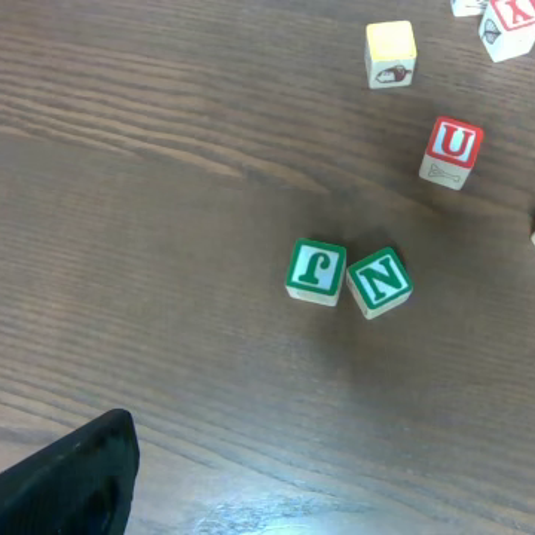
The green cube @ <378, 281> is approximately 3.2 centimetres in width.
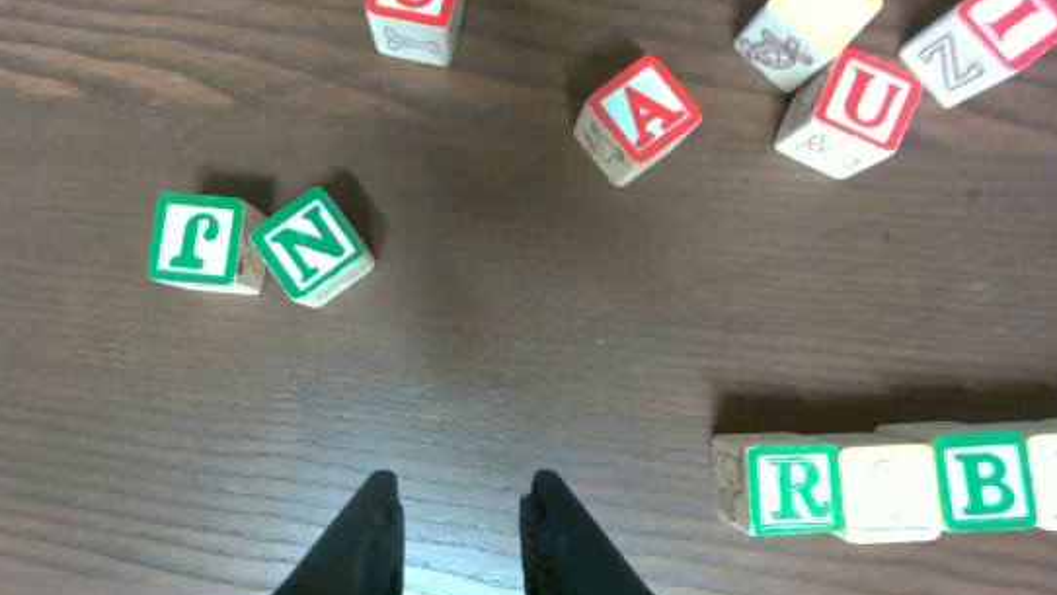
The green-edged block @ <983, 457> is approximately 2.8 centimetres in width.
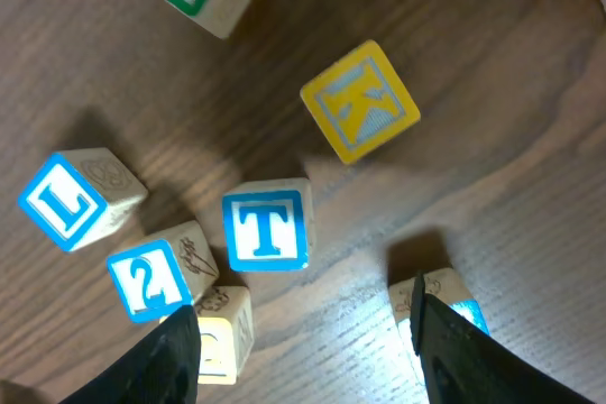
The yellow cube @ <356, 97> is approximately 3.0 centimetres in width.
